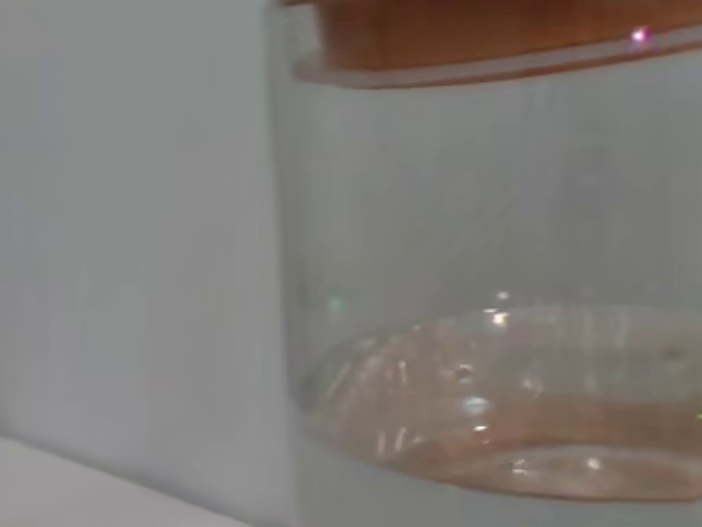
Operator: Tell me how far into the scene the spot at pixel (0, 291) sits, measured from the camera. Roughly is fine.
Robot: Roughly 0.76 m
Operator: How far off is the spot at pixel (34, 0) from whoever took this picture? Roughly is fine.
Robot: Roughly 0.67 m
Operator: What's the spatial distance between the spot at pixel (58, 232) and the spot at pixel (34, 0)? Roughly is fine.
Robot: Roughly 0.15 m
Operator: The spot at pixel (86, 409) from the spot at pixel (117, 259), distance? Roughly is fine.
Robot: Roughly 0.12 m
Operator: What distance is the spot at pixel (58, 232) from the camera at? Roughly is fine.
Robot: Roughly 0.71 m
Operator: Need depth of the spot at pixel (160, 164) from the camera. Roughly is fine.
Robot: Roughly 0.64 m
